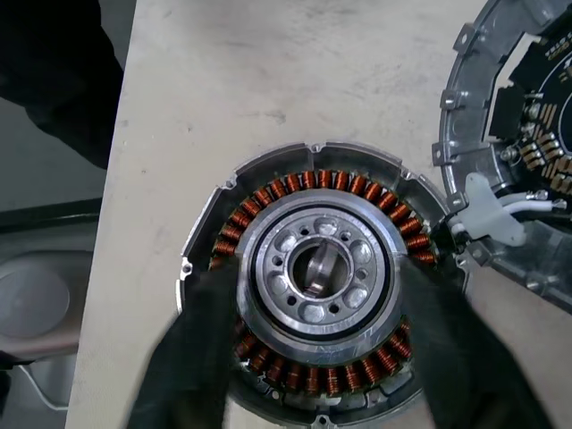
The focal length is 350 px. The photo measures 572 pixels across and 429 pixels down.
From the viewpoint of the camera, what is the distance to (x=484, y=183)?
3.52 inches

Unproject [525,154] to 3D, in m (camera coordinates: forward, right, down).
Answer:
(0.084, 0.059, -0.014)

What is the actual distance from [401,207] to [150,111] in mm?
124

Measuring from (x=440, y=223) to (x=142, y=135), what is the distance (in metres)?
0.130

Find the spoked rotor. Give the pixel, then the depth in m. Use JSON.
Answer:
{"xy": [315, 272], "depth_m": 0.102}

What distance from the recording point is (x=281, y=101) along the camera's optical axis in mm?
157

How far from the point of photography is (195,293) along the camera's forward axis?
85 millimetres

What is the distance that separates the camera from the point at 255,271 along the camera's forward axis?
0.103 meters

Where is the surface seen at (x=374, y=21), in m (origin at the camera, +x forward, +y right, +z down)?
(0.166, 0.044, -0.091)

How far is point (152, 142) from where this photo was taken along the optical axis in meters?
0.159

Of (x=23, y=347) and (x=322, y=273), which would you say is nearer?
(x=322, y=273)

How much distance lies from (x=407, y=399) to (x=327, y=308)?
3.2 centimetres

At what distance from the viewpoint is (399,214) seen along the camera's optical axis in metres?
0.102

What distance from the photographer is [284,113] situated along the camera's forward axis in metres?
0.154

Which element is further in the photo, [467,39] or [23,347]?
[23,347]

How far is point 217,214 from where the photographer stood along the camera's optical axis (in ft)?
0.372

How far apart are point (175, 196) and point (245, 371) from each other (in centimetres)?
7.8

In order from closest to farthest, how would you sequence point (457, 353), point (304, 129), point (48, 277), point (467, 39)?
point (457, 353), point (467, 39), point (304, 129), point (48, 277)
